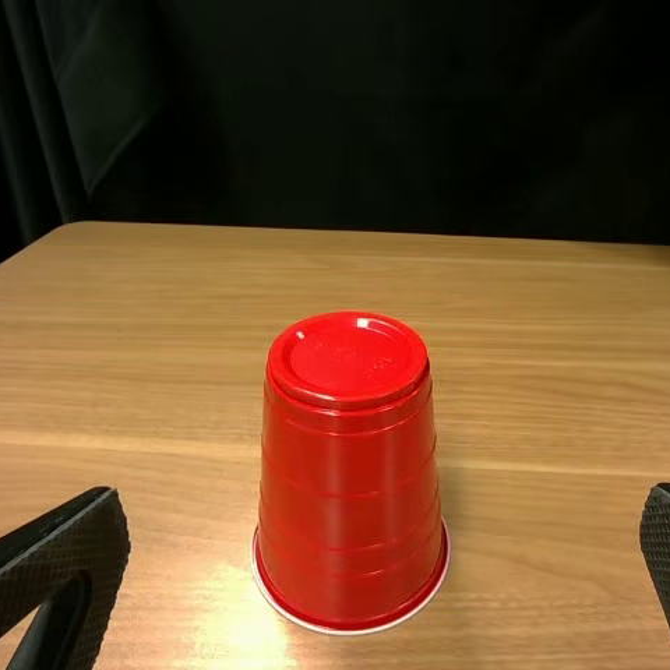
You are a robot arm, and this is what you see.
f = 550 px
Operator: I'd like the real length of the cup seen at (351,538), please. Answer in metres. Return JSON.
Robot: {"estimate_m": 0.135}
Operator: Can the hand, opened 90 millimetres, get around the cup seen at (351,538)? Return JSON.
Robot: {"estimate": true}
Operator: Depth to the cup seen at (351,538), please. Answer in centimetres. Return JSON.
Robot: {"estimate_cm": 20.4}
